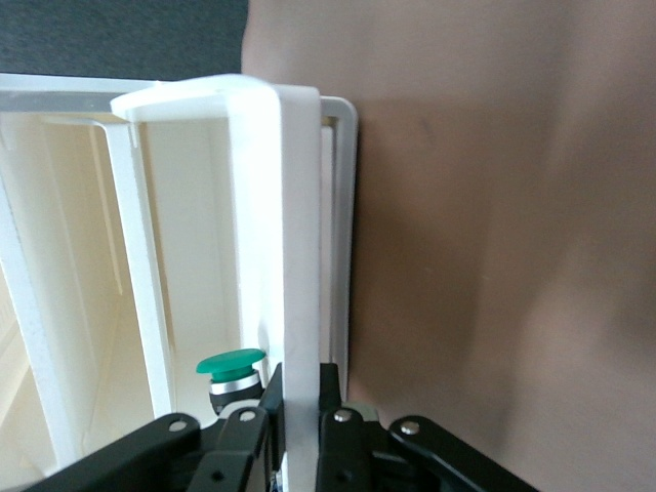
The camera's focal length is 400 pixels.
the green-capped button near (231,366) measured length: 3 cm.
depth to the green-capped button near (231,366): 20 cm.
